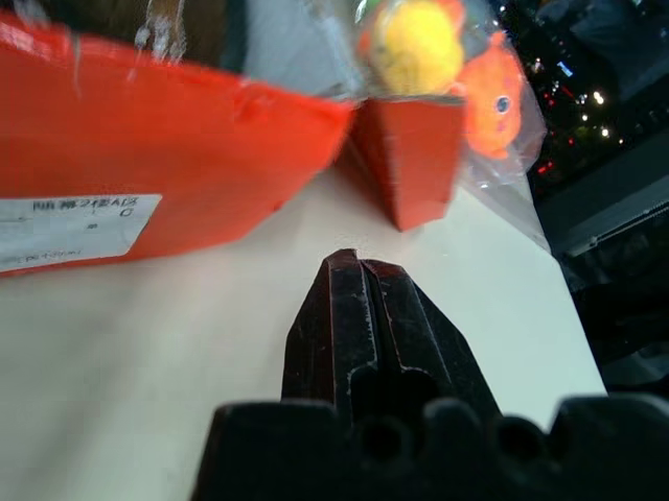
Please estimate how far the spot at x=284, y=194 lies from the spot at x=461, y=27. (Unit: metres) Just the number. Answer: 0.239
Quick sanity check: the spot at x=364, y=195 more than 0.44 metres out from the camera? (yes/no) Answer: no
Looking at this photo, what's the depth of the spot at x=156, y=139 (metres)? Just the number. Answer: 0.085
